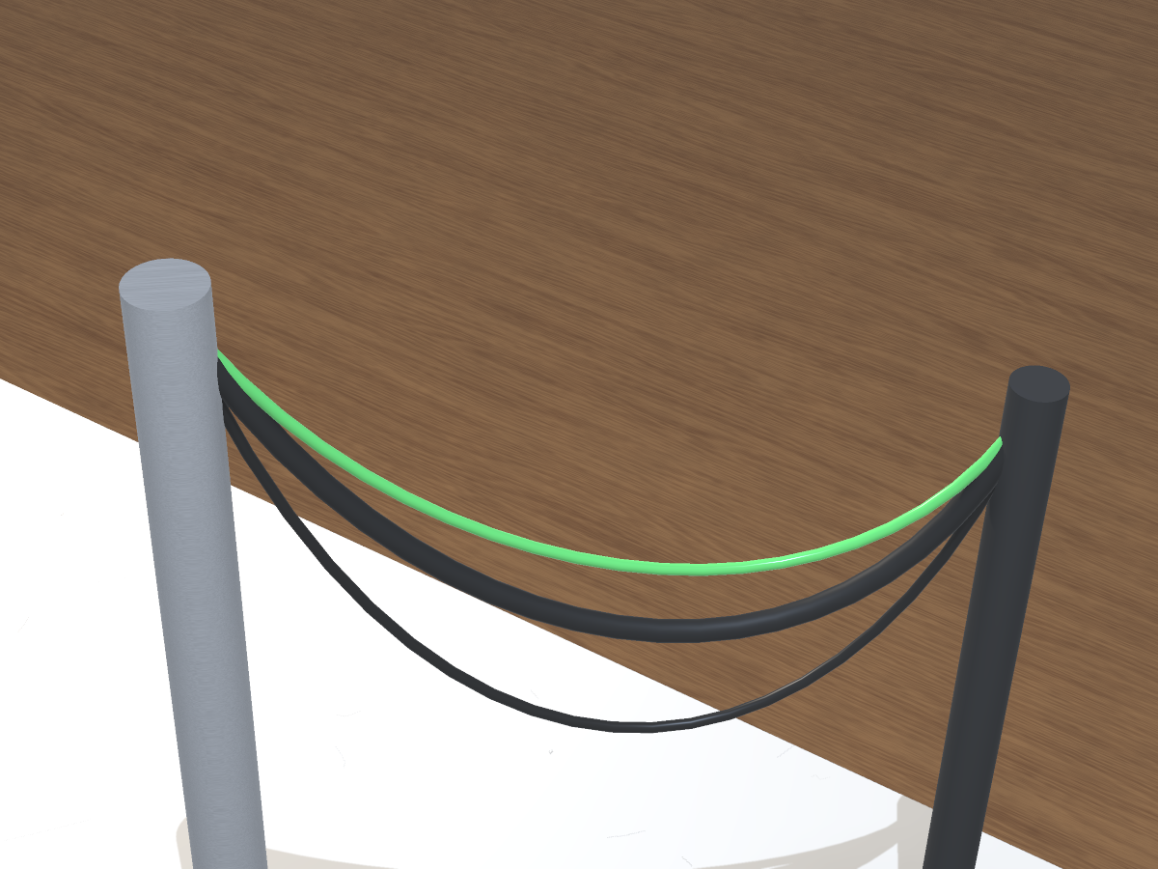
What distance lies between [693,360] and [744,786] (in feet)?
5.439

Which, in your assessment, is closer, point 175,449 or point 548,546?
point 175,449

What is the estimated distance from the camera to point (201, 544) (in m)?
0.627

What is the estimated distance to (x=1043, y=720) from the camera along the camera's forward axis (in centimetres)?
211.7

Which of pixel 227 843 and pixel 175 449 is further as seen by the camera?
pixel 227 843

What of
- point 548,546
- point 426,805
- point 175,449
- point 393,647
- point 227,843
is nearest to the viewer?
point 175,449

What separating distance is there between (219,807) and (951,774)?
0.235 meters

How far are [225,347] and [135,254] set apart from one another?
0.219m

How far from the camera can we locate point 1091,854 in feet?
6.538

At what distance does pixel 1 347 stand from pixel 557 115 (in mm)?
803

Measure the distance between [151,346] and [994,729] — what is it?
0.302 metres

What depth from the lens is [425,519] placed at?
2319mm

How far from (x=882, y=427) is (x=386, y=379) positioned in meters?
0.543

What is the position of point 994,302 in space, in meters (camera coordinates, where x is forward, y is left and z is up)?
(2.638, -0.481, 0.153)

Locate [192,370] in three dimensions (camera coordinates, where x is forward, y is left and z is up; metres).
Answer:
(0.591, 0.100, 0.017)

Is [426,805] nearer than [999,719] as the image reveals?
No

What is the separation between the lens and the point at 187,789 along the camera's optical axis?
2.276 feet

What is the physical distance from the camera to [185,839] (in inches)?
34.23

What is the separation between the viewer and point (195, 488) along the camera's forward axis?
24.18 inches

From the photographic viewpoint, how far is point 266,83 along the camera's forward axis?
117.65 inches

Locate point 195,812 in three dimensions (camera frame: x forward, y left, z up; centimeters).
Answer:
(69.8, 11.8, -11.6)

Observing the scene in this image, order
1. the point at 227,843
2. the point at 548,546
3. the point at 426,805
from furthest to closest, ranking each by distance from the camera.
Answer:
the point at 426,805 → the point at 227,843 → the point at 548,546

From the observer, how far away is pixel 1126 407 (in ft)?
8.166
